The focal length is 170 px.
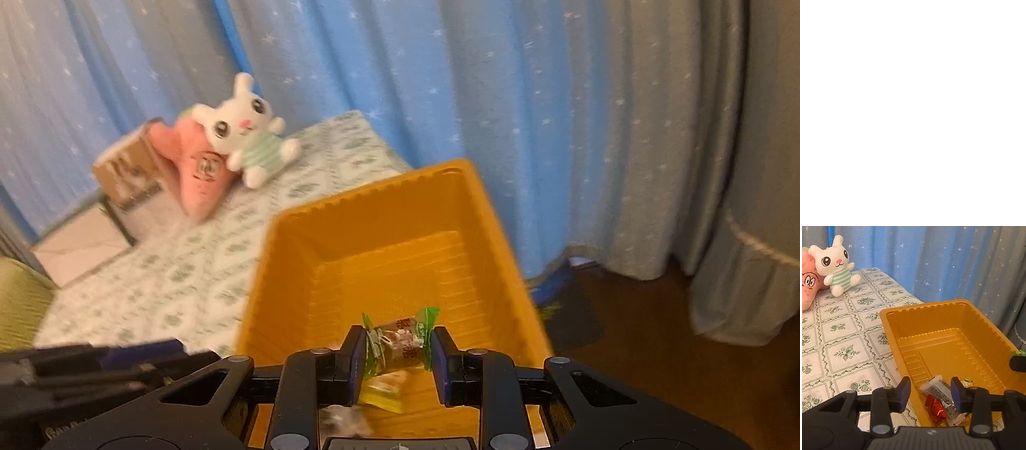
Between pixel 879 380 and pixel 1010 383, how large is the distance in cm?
24.2

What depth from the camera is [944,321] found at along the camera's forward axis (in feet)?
1.29

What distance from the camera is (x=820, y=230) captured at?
49.1 cm

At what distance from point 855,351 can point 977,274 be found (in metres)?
0.90

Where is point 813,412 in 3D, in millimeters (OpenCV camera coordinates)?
(-49, 35, 67)

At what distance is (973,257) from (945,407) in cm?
89.3

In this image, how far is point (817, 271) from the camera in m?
0.45

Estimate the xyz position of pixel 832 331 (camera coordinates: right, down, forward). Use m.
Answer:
(-0.192, -0.015, 0.372)

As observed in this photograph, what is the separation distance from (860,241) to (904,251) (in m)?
0.23

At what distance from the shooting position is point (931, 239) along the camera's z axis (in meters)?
0.72

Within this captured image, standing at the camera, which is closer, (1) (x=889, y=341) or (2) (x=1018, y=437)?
(2) (x=1018, y=437)

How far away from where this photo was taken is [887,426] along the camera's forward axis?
0.06m

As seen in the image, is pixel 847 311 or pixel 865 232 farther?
pixel 865 232

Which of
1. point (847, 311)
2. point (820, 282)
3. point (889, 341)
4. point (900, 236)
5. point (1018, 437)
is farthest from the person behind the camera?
point (900, 236)

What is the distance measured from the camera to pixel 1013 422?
0.06 m

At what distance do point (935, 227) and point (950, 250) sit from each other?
14.2cm

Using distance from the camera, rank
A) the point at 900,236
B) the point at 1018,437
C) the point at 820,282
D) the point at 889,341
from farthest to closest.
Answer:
the point at 900,236 > the point at 820,282 > the point at 889,341 > the point at 1018,437

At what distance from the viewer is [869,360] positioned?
32.5 cm

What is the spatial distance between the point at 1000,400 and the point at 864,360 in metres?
0.28

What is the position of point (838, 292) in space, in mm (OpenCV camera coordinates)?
(-231, -134, 468)

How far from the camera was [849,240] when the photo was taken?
58.0 cm

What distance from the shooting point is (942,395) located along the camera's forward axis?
0.25m
